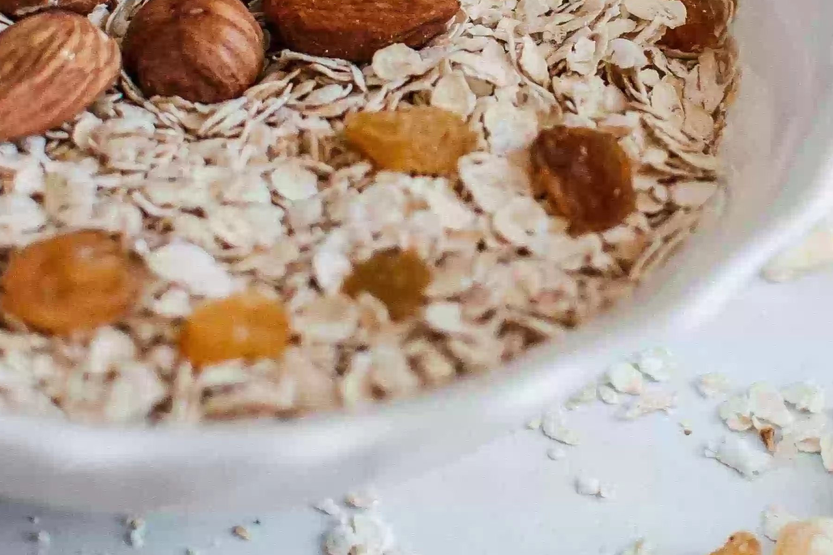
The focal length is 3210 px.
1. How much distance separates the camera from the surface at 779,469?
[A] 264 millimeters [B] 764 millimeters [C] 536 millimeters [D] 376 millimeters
[D] 376 millimeters
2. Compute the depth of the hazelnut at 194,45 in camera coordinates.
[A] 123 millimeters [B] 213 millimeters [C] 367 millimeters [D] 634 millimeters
[C] 367 millimeters
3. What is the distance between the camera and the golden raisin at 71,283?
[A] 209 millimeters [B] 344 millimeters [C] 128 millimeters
[B] 344 millimeters
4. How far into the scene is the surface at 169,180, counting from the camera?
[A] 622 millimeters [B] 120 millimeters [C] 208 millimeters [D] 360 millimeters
[D] 360 millimeters
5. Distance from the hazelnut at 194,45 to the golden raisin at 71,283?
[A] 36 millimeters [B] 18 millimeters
[A] 36 millimeters
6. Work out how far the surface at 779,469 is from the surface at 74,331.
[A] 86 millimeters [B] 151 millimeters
[A] 86 millimeters
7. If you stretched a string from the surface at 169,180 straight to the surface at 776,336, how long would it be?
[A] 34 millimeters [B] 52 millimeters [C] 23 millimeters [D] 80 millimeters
[D] 80 millimeters
